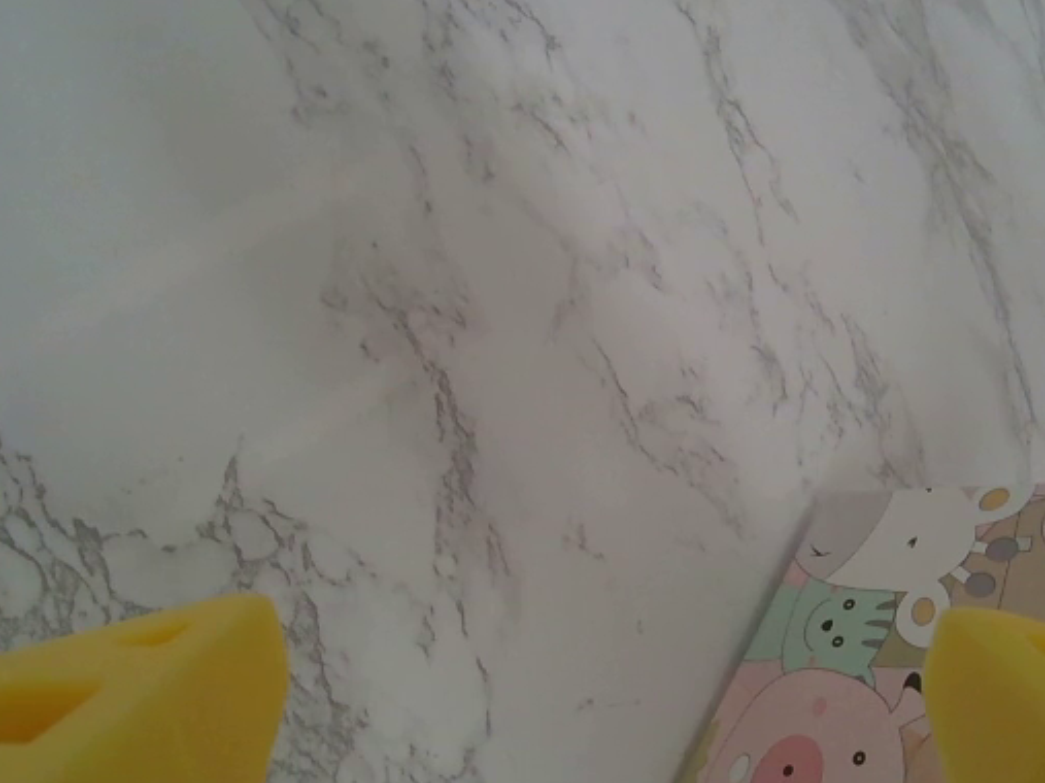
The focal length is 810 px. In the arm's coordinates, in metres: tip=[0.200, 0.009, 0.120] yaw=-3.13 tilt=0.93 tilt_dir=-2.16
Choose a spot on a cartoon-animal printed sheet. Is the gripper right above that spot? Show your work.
Cartoon-animal printed sheet: pixel (813, 777)
Going straight down, the gripper lands at: (303, 595)
Gap right in the picture ~ 0.121 m
Gap up in the picture ~ -0.045 m
Picture right, in the arm's axes = (cos(yaw), sin(yaw)) = (cos(-3.13), sin(-3.13)) = (-1.000, -0.012)
Picture up, in the arm's axes = (-sin(yaw), cos(yaw)) = (0.012, -1.000)
Move = gap right * picture right + gap up * picture up = 0.121 * (-1.000, -0.012) + (-0.045) * (0.012, -1.000) = (-0.122, 0.044) m
Target = tip + move = (0.200, 0.009) + (-0.122, 0.044) = (0.078, 0.053) m
Distance to move = sqrt((-0.122)**2 + 0.044**2) = 0.130 m
Lined up (within 0.02 m)? 0.130 >= 0.02, so no
